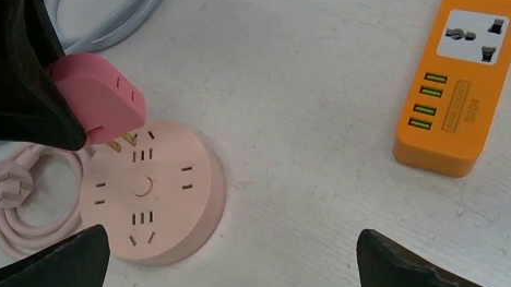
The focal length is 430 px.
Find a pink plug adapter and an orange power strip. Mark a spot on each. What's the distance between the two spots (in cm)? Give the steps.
Pink plug adapter: pixel (107, 104), depth: about 23.0 cm
Orange power strip: pixel (453, 95), depth: about 24.8 cm
Offset in the image plane: about 19.6 cm
Depth offset = 24.8 - 23.0 = 1.8 cm
Total distance = sqrt(offset in the image plane^2 + depth offset^2) = sqrt(19.6^2 + 1.8^2) = 19.7 cm
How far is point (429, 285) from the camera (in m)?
0.09
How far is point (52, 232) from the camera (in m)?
0.33
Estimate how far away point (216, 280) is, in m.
0.29
